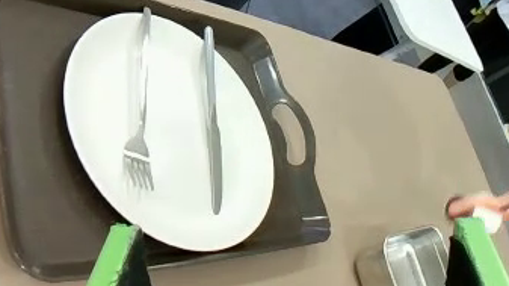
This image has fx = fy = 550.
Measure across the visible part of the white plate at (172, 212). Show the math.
Real span: about 25.3 cm
Opposite edges: (78, 42), (259, 223)
Span in the image = sqrt((259 - 78)^2 + (223 - 42)^2) = 256 px
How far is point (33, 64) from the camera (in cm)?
45.4
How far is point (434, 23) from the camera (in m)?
1.513
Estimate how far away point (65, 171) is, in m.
0.431
